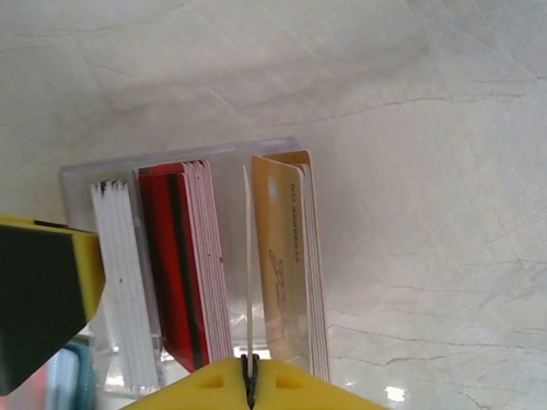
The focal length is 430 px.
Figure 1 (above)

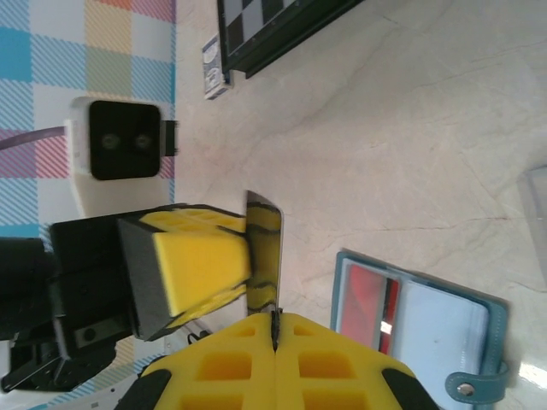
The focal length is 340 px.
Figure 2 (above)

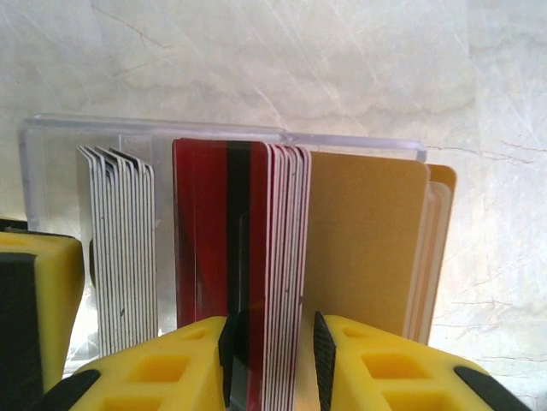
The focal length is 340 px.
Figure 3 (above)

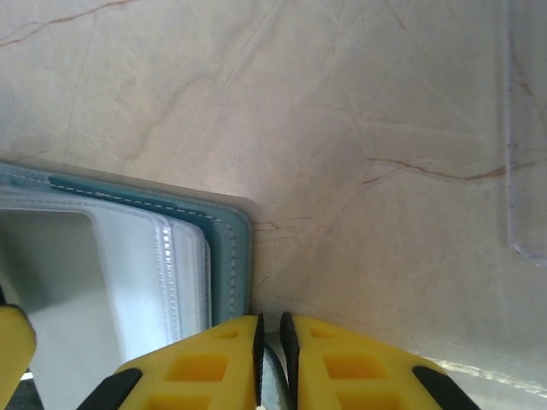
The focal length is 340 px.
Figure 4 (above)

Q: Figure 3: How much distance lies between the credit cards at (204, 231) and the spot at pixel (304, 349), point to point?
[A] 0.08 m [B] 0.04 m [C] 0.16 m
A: [B]
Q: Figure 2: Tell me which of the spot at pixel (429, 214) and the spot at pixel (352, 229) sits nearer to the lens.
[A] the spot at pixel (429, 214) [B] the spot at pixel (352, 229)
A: [A]
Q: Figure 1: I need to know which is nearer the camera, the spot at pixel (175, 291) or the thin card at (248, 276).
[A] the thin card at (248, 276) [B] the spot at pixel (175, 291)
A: [B]
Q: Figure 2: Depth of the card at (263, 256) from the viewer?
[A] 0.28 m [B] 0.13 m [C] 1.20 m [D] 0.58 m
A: [B]
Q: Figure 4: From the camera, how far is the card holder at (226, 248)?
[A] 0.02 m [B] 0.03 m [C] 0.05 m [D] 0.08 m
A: [D]
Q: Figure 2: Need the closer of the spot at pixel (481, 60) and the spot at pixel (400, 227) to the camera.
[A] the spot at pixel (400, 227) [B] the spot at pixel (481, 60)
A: [B]
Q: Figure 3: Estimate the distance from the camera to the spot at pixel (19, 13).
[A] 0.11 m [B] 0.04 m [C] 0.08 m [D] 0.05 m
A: [A]
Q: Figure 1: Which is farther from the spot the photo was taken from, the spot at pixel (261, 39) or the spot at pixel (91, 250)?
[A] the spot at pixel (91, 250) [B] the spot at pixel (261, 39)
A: [B]
